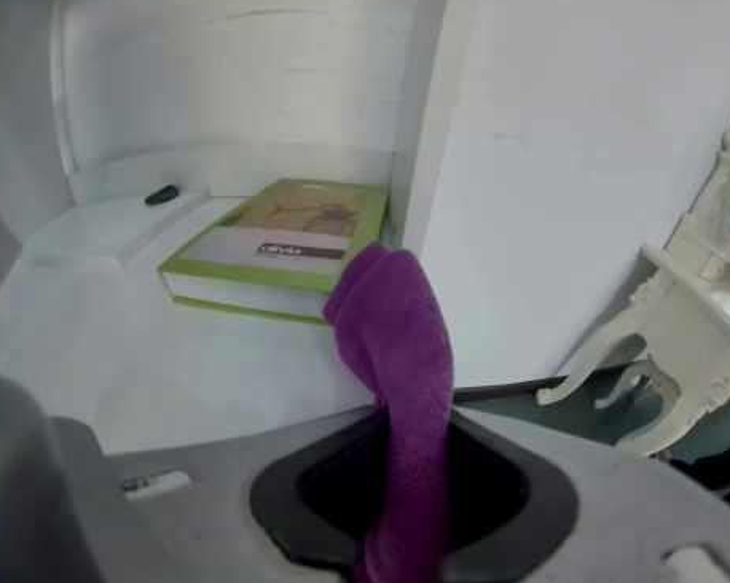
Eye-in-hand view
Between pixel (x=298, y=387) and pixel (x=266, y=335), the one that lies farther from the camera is pixel (x=266, y=335).
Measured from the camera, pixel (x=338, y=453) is three inches away.
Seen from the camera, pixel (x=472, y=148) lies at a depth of thirteen inches.
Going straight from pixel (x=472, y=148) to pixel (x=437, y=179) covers eleven inches.
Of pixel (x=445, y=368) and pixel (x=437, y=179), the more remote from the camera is pixel (x=437, y=179).
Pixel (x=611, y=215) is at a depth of fourteen inches.
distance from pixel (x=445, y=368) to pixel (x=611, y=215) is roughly twenty-four inches
